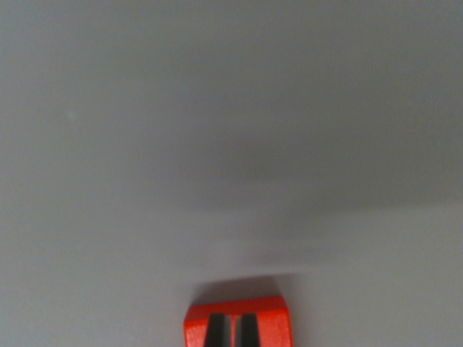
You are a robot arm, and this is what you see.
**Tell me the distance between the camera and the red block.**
18.8 centimeters

